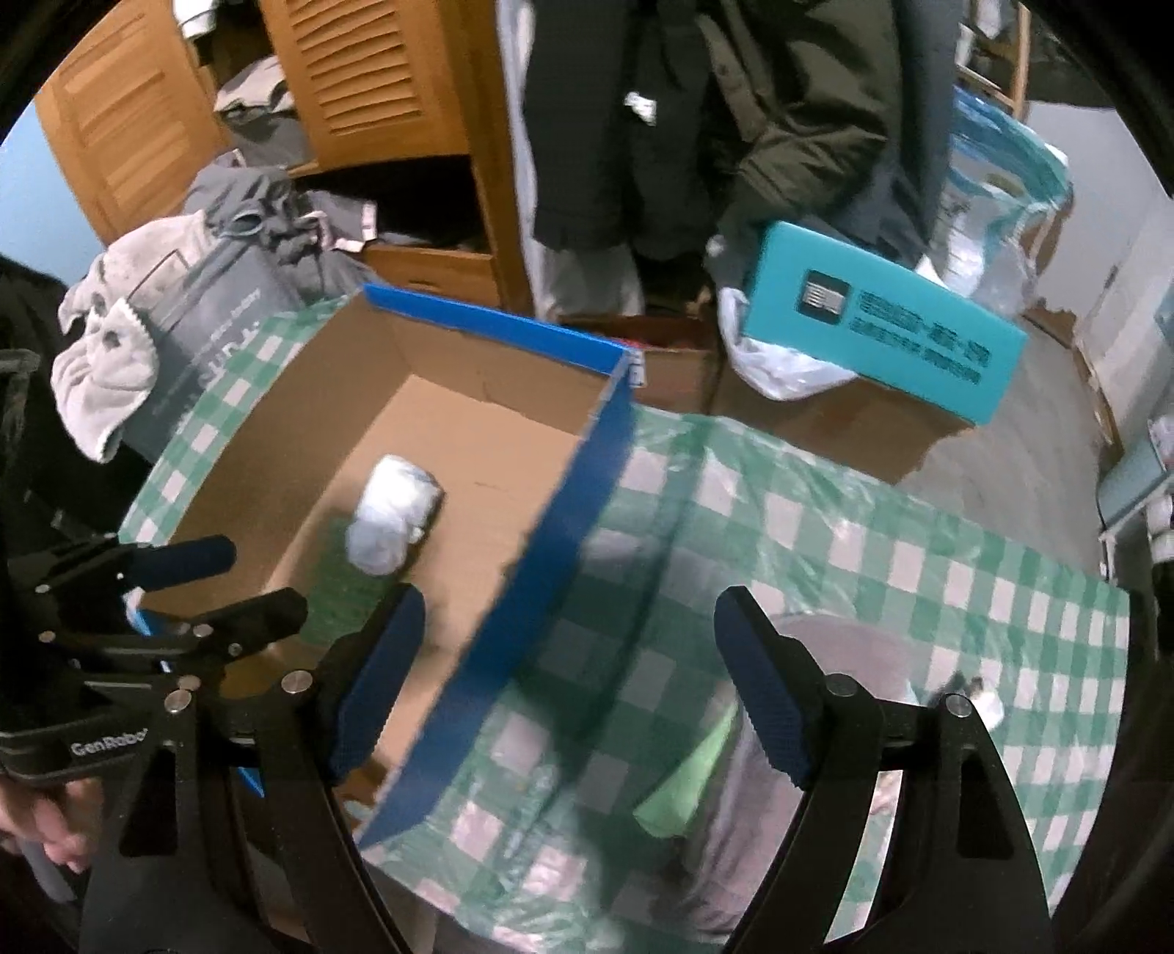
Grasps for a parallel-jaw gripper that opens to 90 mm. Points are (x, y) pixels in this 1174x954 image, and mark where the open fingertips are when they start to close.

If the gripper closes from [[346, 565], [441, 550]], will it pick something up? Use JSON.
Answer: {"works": true}

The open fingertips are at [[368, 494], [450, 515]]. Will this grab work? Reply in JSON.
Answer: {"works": true}

